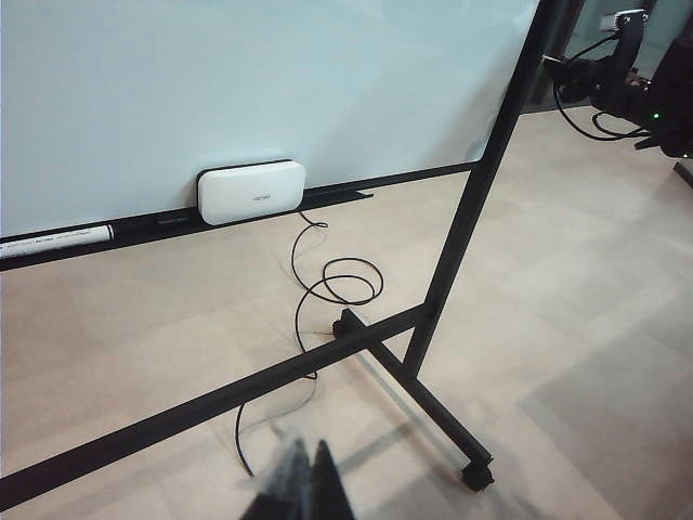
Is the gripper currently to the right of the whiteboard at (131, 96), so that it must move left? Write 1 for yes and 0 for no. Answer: 1
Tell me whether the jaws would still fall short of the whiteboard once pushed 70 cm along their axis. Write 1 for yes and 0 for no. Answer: 0
